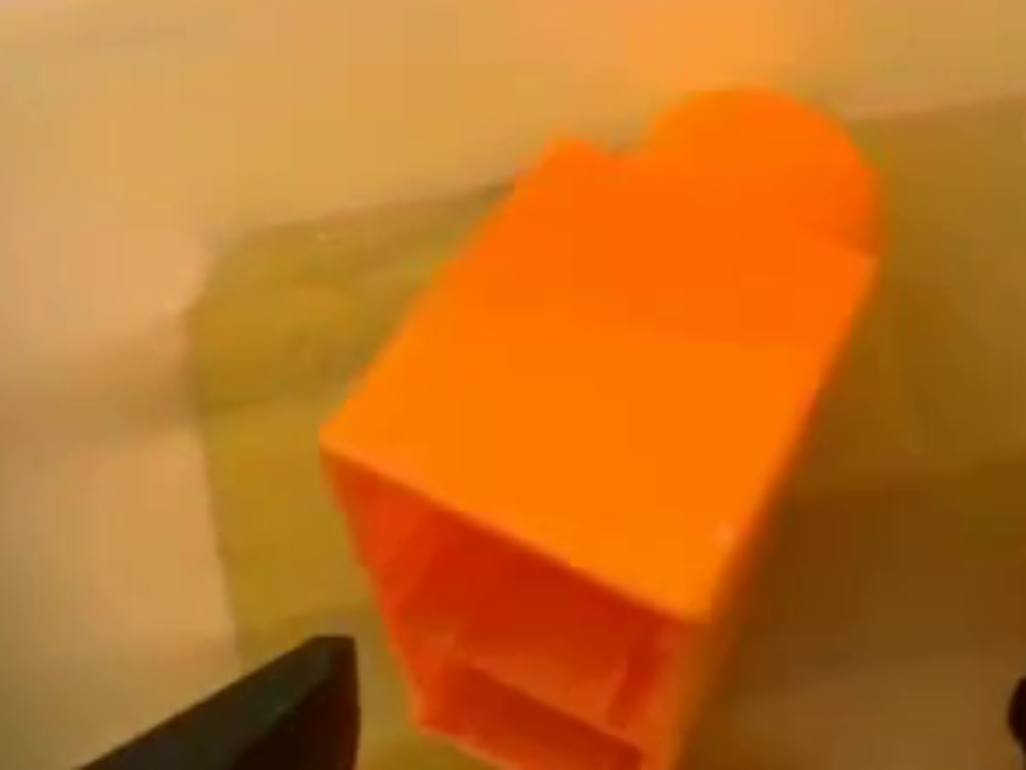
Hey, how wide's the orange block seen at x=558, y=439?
0.032 m.
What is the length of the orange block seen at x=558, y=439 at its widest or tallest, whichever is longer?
0.069 m.
